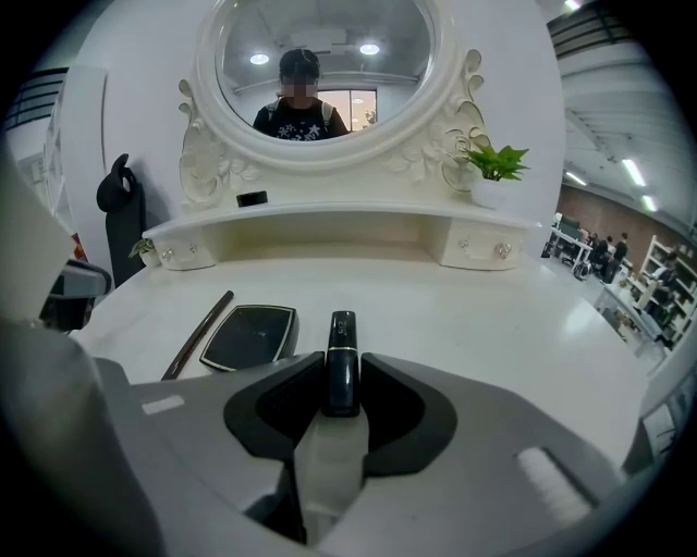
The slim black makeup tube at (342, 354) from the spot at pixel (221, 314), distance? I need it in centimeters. 14.3cm.
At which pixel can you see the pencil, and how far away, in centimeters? (198, 333), 12.2cm
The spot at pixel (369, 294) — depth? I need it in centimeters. 18.2cm.
